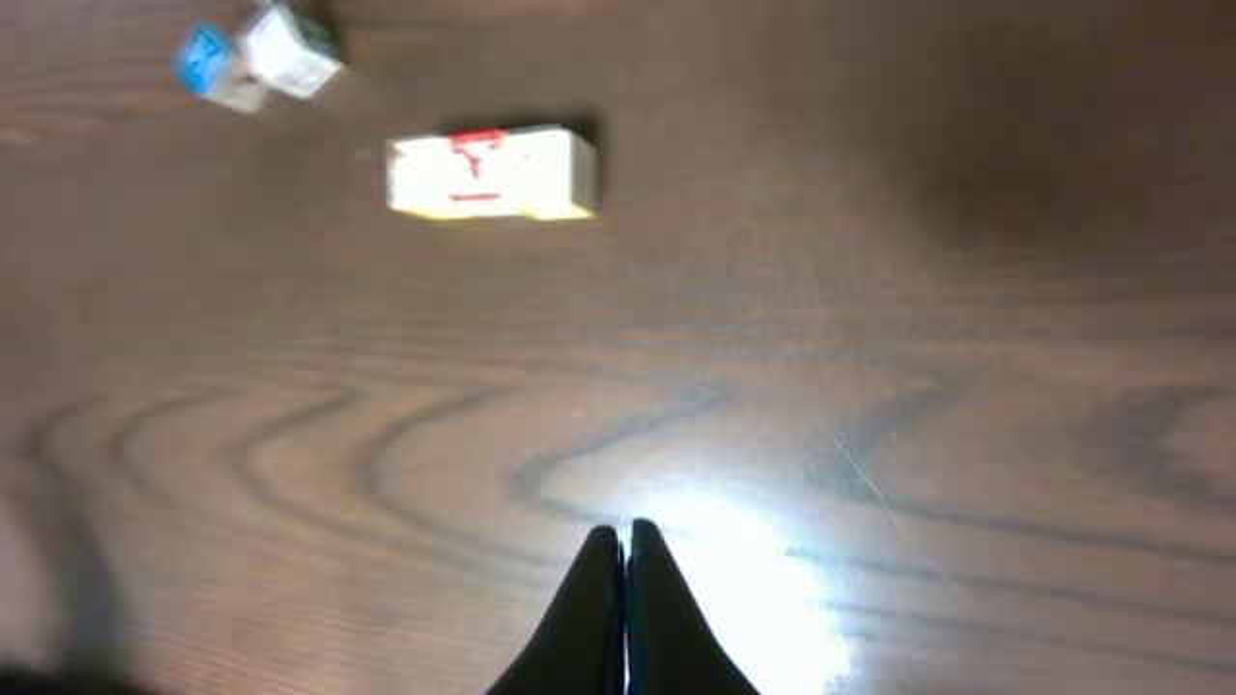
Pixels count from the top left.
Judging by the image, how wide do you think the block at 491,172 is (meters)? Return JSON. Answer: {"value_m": 0.036}
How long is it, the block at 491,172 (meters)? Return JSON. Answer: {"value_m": 0.095}
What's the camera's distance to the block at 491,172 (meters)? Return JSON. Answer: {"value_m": 0.266}
